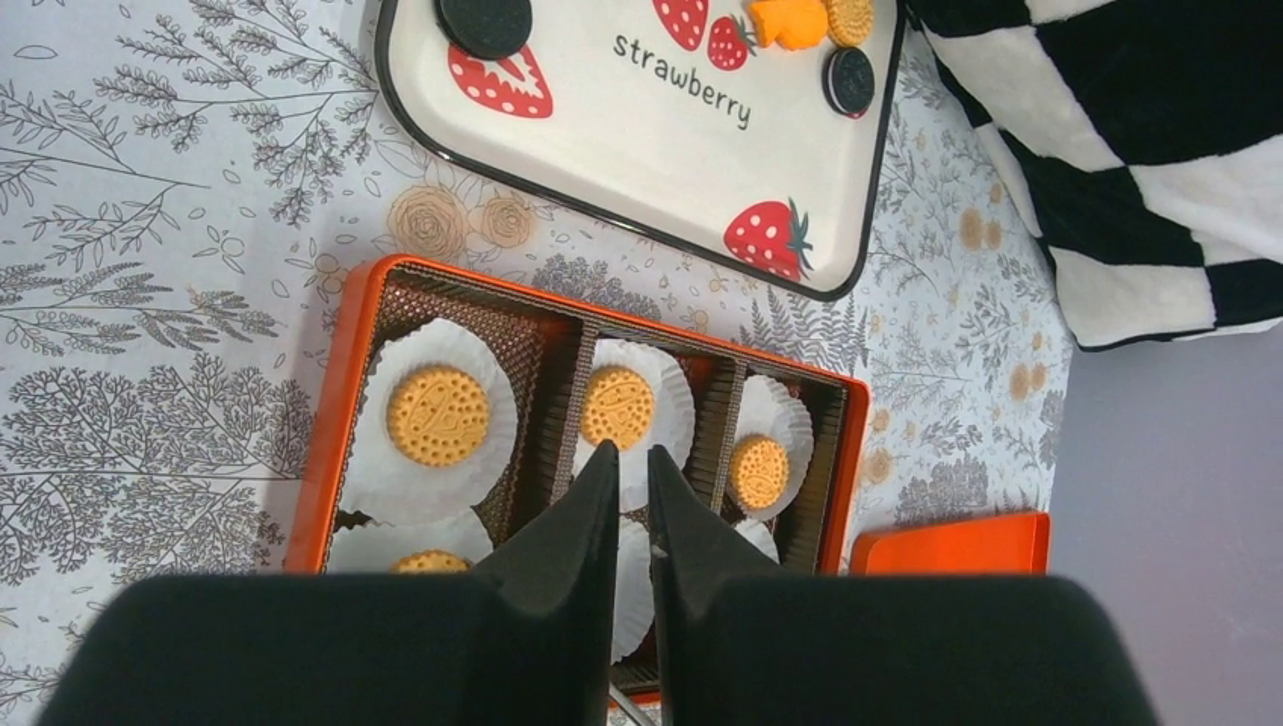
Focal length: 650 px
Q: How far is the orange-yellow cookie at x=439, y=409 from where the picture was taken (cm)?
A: 31.3
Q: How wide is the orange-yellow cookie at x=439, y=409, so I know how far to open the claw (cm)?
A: 4.8
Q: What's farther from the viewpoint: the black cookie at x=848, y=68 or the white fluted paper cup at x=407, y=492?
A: black cookie
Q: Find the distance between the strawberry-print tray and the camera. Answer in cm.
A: 38.9
